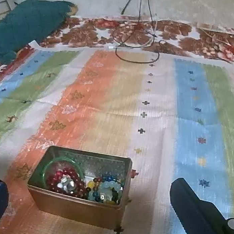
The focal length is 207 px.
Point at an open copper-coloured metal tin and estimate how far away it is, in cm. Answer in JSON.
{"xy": [77, 210], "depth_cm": 27.6}
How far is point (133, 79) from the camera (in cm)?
62.5
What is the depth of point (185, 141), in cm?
40.9
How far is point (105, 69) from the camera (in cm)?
68.2
